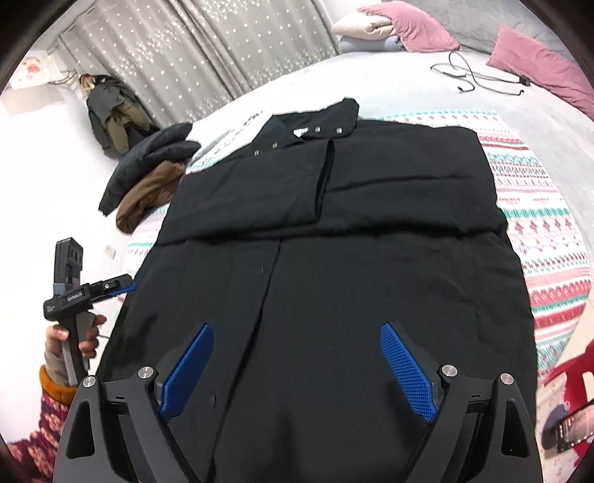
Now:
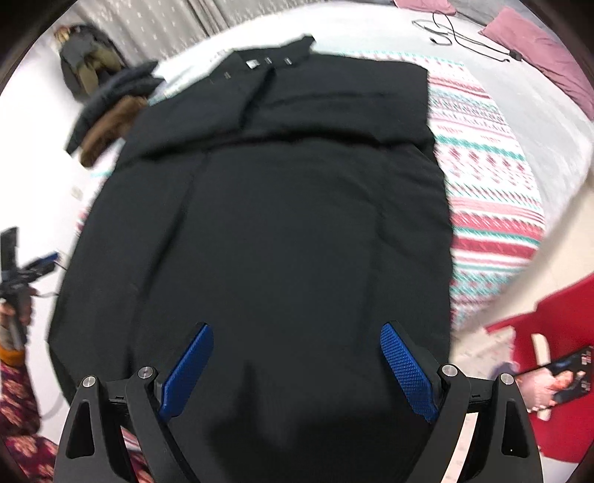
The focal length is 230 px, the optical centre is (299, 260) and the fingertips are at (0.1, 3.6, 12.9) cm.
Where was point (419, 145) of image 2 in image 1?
[496, 231]
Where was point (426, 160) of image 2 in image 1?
[504, 247]
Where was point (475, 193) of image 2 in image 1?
[540, 267]
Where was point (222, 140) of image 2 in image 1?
[294, 230]
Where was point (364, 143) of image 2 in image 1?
[449, 234]
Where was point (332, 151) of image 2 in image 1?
[421, 247]
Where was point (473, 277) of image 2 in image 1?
[544, 351]
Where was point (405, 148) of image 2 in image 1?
[485, 235]
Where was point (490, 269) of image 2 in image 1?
[557, 338]
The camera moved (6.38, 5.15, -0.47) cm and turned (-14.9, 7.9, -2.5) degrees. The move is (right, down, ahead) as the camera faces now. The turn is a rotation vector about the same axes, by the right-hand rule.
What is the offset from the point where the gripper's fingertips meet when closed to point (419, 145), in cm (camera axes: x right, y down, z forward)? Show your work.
In image 1: (496, 231)
Lens distortion: too large to triangulate
Depth by eye ~ 20.4 cm
Right of the camera ~ 13.2 cm
Down from the camera ~ -12.6 cm
From the fingertips = (right, down, depth) - fingertips = (13.2, -12.6, 20.4) - (0.1, 3.6, 12.9) = (13.1, -16.2, 7.5) cm
Between the fingers? no
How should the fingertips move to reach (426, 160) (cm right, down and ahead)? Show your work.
In image 1: (504, 247)
Lens distortion: too large to triangulate
Depth by eye ~ 19.7 cm
Right of the camera ~ 13.2 cm
Down from the camera ~ -10.4 cm
From the fingertips = (right, down, depth) - fingertips = (13.2, -10.4, 19.7) - (0.1, 3.6, 12.9) = (13.1, -14.0, 6.8) cm
Between the fingers? no
